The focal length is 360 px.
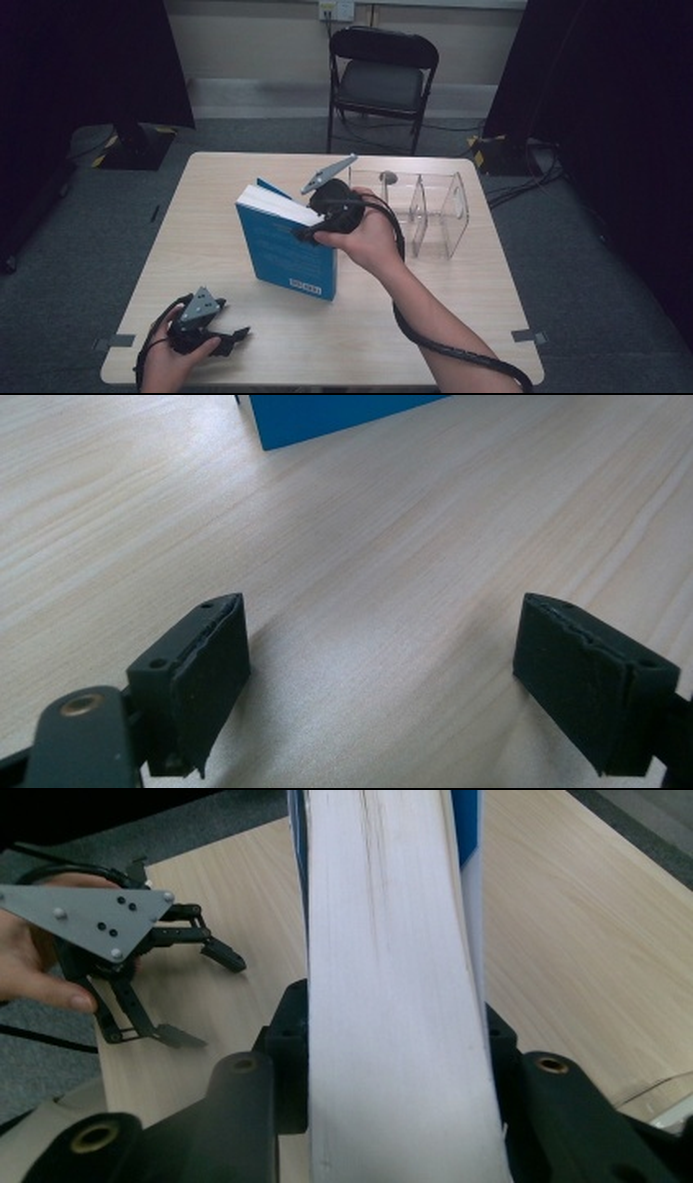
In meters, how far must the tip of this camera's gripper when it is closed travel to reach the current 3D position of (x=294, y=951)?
0.256

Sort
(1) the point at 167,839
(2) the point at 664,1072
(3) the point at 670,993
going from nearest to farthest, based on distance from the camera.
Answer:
(2) the point at 664,1072
(3) the point at 670,993
(1) the point at 167,839

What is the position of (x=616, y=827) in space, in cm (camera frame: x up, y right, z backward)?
(58.3, 99.0, -128.1)

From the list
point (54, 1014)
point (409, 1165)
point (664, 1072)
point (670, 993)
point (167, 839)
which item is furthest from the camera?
point (167, 839)

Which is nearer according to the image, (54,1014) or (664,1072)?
(664,1072)

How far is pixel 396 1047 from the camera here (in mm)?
71

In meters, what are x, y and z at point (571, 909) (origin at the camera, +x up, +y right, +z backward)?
(0.081, 0.234, -0.365)

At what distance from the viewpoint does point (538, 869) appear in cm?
38.9

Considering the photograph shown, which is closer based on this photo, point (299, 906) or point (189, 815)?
point (299, 906)

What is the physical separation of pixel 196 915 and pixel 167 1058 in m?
0.130

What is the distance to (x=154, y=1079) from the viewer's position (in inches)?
12.01

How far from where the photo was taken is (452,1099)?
67 millimetres

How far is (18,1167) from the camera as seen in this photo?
33.5 centimetres

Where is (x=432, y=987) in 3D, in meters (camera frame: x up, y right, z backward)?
(0.000, 0.019, -0.075)

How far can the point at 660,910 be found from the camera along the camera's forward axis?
360mm

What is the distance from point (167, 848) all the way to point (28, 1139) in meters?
1.329

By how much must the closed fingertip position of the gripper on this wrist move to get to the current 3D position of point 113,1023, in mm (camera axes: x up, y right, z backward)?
(-19, -181, -149)

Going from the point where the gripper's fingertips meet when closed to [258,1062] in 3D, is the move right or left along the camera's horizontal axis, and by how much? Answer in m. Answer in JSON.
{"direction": "left", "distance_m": 0.027}

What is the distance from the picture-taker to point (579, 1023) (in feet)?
1.017

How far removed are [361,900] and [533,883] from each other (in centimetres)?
37.0

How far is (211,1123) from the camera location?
0.057 meters

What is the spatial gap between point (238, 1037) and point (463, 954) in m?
0.276

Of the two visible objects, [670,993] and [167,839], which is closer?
[670,993]

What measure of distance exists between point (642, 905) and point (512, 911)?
13.4cm

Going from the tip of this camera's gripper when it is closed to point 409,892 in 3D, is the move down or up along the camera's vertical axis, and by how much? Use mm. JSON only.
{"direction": "up", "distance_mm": 30}

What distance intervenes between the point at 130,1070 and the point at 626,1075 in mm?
420

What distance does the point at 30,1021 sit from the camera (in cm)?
108.2
